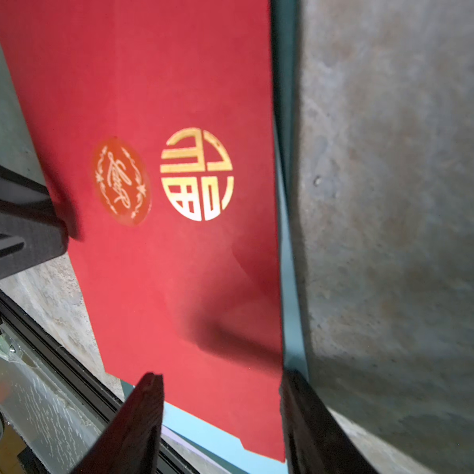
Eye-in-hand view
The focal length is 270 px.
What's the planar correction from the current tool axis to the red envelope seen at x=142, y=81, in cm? Left by 2.3 centimetres, then up by 9.1 centimetres
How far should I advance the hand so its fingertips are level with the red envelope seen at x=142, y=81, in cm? 2.8 centimetres
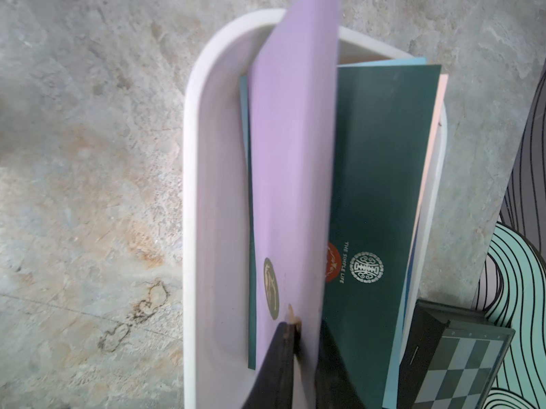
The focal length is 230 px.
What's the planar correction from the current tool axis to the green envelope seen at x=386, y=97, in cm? Right by 3.6 centimetres, then up by 8.2 centimetres
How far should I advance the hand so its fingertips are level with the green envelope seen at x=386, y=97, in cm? 4.2 centimetres
